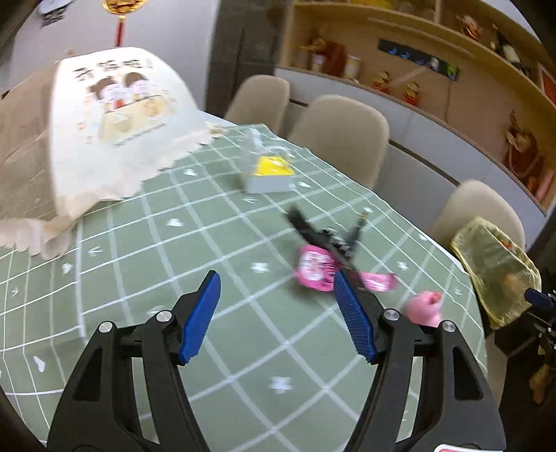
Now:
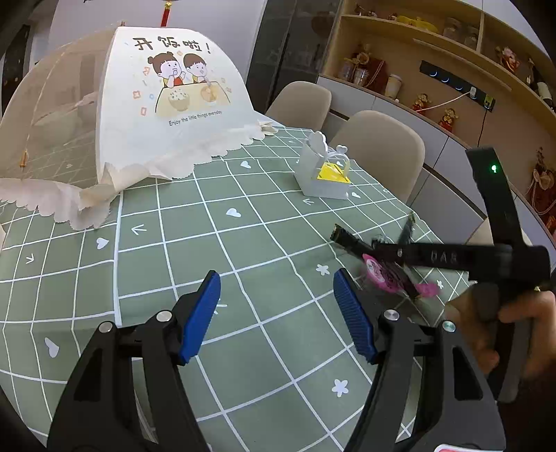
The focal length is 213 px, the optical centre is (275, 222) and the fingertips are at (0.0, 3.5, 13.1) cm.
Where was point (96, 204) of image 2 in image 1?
[60, 234]
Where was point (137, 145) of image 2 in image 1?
[87, 173]
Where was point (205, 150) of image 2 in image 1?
[152, 165]
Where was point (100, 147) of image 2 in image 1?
[54, 181]
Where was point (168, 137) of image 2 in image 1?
[114, 160]
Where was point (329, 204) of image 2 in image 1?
[273, 198]
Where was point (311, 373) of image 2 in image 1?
[250, 370]
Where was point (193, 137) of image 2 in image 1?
[139, 154]
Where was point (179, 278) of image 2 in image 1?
[129, 290]
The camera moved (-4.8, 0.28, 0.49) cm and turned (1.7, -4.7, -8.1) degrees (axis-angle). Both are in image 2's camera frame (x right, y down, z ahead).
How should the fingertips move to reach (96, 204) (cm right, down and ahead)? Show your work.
Same point in image 1: (60, 234)
Lens distortion: too large to triangulate
Estimated depth: about 15.6 cm
Right of the camera: about -17.8 cm
Down from the camera: about -1.7 cm
Offset = (right, down, depth) - fingertips = (-17.8, -1.7, 15.6) - (0.0, 3.5, 13.1) = (-17.8, -5.2, 2.5) cm
Between the fingers? no
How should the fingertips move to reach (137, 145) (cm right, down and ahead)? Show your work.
Same point in image 1: (87, 173)
Lens distortion: too large to triangulate
Estimated depth: about 19.8 cm
Right of the camera: about -16.1 cm
Down from the camera: about -8.9 cm
Offset = (right, down, depth) - fingertips = (-16.1, -8.9, 19.8) - (0.0, 3.5, 13.1) = (-16.1, -12.4, 6.7) cm
Between the fingers? no
